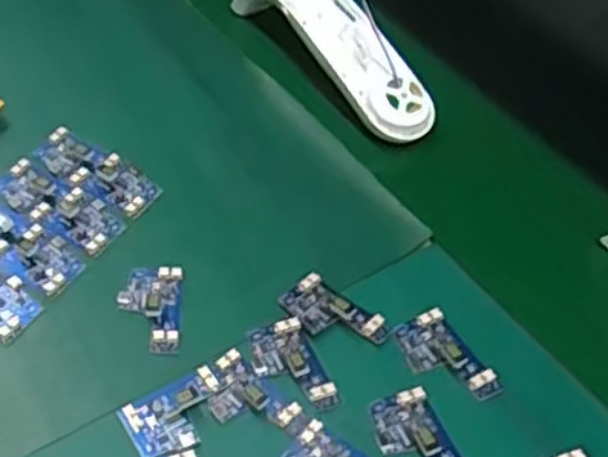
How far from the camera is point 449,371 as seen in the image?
44.6cm

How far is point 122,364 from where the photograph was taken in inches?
16.52

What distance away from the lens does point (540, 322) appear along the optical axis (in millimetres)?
581

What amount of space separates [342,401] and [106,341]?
133mm

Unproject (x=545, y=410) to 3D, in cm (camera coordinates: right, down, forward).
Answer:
(12.6, 9.6, 43.6)

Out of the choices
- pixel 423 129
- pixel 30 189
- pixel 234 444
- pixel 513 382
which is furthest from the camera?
pixel 423 129

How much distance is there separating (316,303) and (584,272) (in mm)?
210

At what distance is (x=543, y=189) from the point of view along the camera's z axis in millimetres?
574

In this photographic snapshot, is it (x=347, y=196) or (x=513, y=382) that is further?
(x=347, y=196)

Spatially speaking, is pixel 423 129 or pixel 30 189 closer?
pixel 30 189

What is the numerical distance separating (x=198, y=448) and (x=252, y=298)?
0.102m

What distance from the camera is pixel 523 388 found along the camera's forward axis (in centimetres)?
44.3

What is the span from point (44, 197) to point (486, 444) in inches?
11.74

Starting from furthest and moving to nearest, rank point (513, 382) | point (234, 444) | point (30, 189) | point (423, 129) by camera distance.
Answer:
1. point (423, 129)
2. point (30, 189)
3. point (513, 382)
4. point (234, 444)

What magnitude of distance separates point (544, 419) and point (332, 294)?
0.129 meters

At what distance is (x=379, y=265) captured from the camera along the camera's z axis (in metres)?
0.493

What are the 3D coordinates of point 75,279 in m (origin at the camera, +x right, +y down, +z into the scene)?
(-0.135, 0.030, 0.455)

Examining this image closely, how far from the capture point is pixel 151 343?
431mm

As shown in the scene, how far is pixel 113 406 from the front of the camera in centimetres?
40.3

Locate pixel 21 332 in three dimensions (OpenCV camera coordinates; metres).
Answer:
(-0.159, 0.058, 0.427)

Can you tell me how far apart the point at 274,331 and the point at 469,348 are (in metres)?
0.108

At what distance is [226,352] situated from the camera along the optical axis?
432 millimetres

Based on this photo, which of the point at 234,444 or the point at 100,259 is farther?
the point at 100,259
